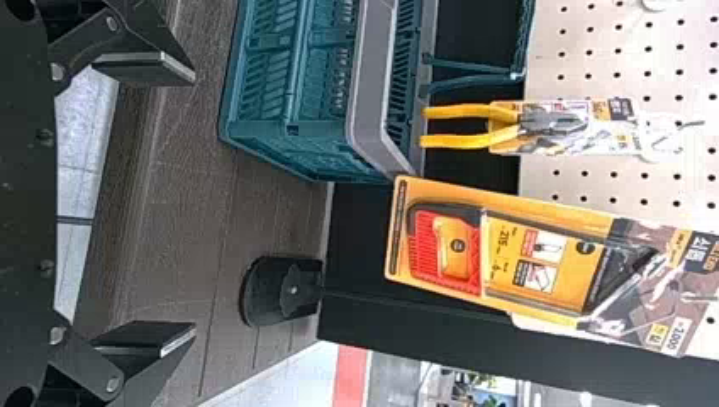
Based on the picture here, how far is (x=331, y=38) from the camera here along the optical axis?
31.0 centimetres

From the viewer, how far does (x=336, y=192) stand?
22.34 inches

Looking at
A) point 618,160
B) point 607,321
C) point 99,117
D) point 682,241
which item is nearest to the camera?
point 682,241

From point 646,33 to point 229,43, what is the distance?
1.499 feet

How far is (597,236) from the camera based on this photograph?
0.319 m

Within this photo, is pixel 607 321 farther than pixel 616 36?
No

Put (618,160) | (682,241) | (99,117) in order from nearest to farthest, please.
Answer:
(682,241) < (618,160) < (99,117)

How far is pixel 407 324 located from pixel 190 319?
29.2cm

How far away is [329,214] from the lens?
56.5 cm

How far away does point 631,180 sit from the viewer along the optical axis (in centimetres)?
40.4

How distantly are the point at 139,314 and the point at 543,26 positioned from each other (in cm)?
52.6

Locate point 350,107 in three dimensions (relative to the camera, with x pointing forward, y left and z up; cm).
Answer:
(28.7, 1.2, 7.3)

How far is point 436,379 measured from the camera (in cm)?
468.1

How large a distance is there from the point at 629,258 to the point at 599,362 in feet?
0.607

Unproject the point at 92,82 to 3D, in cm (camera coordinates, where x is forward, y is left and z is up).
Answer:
(94.7, 70.8, 31.0)

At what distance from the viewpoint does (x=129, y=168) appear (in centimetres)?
26.3

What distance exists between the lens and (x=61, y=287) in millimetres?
897

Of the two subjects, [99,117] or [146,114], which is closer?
[146,114]

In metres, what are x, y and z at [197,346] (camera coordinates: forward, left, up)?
(0.324, 0.149, -0.129)

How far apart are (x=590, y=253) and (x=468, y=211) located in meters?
0.111

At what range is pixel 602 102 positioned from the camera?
1.185ft

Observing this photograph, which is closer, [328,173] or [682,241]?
[682,241]

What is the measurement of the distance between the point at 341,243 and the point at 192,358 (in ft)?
0.898
